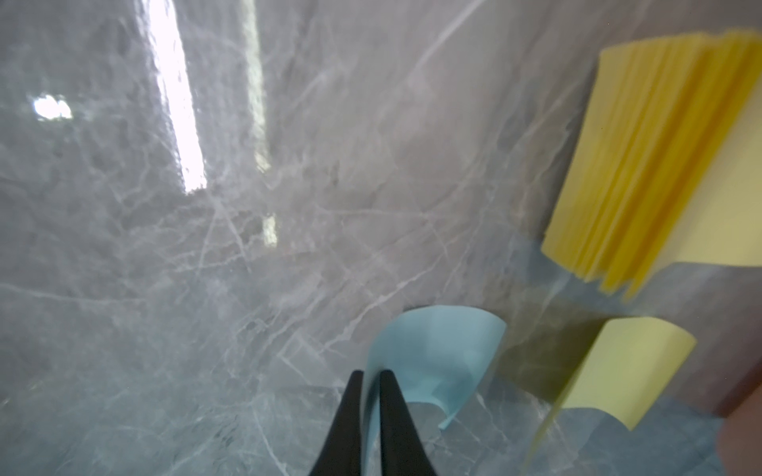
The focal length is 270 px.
For alignment with the curled blue page near (x=437, y=346), the direction of travel is right.
Projected onto the approach axis, the distance from the fingertips to the curled blue page near (x=437, y=346) comes to 1.3 cm.
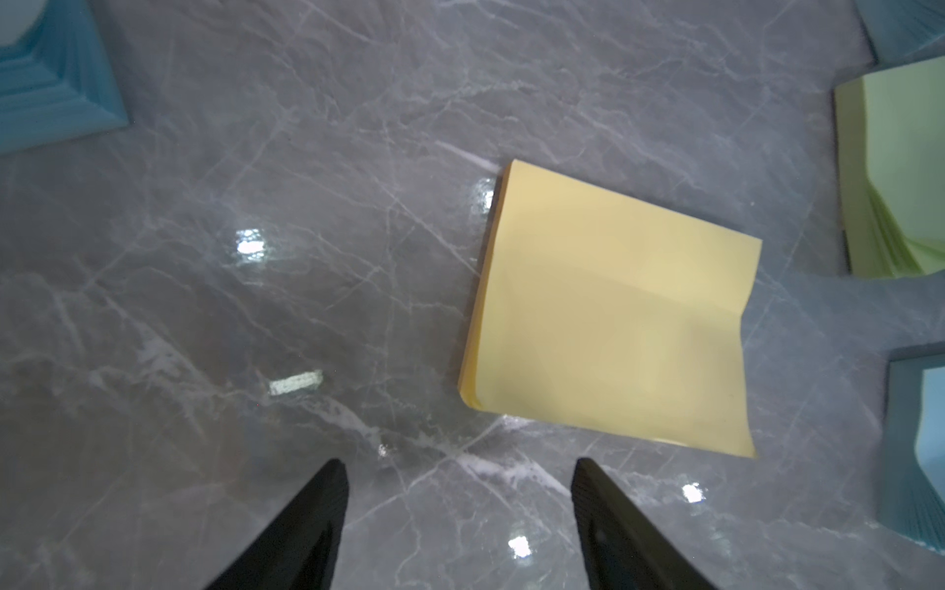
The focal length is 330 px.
For alignment with the curled yellow page near (x=605, y=342), the direction of travel is right.
Projected onto the approach axis, the distance from the fingertips to the curled yellow page near (x=605, y=342) comes to 3.3 cm.
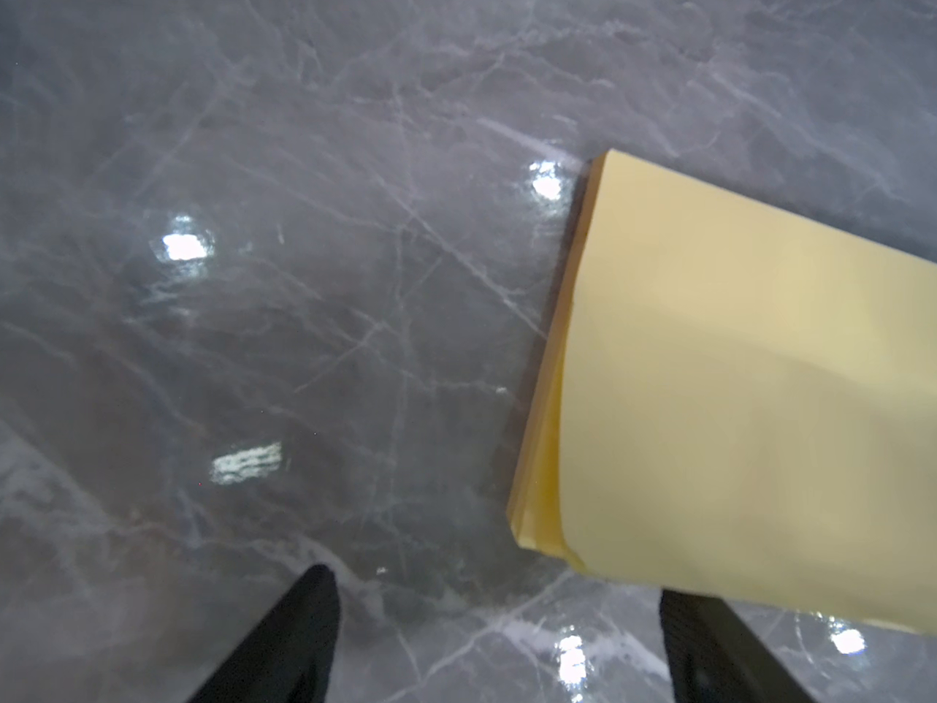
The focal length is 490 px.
For alignment with the long yellow page near (x=769, y=355), the direction of travel is right.
Projected onto the approach axis, the distance from the fingertips to the long yellow page near (x=769, y=355) comes to 2.9 cm.
